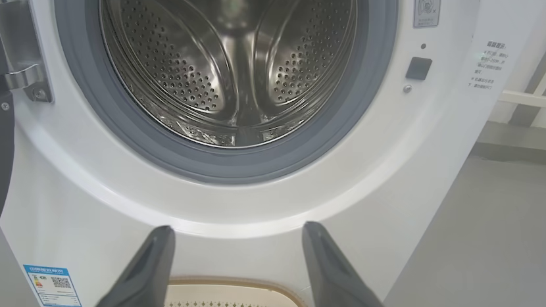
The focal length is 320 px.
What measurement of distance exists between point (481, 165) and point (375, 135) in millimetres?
1000

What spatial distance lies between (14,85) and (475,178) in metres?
1.222

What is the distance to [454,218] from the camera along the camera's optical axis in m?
0.896

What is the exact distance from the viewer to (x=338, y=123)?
369 millimetres

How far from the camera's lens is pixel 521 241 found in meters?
0.843

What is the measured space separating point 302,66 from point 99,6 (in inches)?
16.52

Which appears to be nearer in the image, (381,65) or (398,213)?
(381,65)

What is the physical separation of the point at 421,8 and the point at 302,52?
1.108 ft

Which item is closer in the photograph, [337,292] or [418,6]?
[337,292]

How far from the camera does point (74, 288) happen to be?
457 mm

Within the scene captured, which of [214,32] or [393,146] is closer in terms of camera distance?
[393,146]

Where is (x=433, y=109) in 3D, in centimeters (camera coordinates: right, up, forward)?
(17.0, 4.6, 35.9)

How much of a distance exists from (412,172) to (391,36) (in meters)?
0.160

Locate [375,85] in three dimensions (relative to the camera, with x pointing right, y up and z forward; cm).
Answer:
(10.5, 7.0, 35.0)

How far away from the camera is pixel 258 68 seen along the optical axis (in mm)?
641

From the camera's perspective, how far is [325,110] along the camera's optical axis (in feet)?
1.244

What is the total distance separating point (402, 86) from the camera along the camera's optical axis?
0.353 metres

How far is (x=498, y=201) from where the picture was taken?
3.253ft

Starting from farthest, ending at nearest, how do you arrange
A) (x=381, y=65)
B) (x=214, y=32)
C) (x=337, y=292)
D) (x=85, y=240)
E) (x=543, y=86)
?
(x=543, y=86) > (x=214, y=32) > (x=85, y=240) > (x=381, y=65) > (x=337, y=292)

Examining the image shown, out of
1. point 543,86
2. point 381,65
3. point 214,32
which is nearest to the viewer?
point 381,65

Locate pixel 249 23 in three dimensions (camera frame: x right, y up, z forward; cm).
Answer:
(-4.3, 23.5, 59.8)

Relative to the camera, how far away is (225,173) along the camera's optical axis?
39.2 cm

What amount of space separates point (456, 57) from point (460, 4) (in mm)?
48
